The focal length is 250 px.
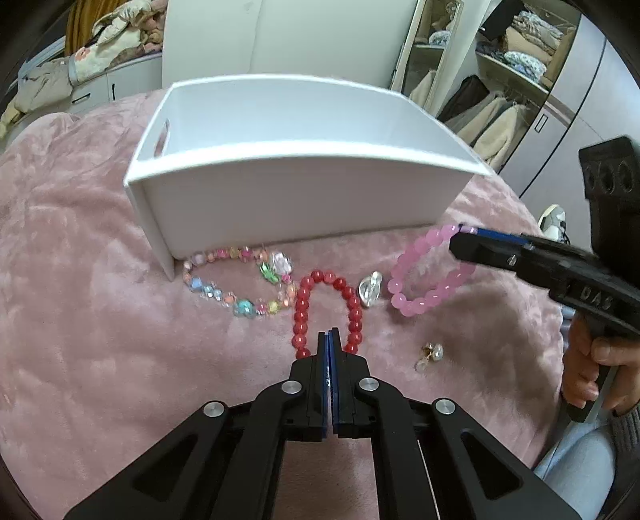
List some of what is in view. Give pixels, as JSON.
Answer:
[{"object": "red bracelet", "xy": [326, 308]}, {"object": "pink bracelet", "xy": [424, 276]}, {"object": "clear charm", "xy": [370, 289]}]

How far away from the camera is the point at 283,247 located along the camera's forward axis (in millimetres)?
199

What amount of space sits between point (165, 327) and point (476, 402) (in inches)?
9.47

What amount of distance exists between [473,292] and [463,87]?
1.907 m

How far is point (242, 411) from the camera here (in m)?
0.072

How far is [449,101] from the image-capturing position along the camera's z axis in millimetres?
1307

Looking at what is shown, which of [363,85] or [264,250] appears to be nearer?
[264,250]

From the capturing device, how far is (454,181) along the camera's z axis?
0.639 ft

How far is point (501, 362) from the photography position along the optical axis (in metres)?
0.175

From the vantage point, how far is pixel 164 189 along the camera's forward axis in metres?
0.110

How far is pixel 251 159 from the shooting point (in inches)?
4.36

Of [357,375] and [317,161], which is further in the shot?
[317,161]

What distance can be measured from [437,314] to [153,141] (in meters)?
0.264

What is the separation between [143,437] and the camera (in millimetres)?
91

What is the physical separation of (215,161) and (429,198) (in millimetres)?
189

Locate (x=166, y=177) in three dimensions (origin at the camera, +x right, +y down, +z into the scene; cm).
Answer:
(-8.2, -5.2, 10.3)

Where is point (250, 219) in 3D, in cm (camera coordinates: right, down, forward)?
(-5.0, -3.9, 16.4)

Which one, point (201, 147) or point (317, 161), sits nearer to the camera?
point (317, 161)
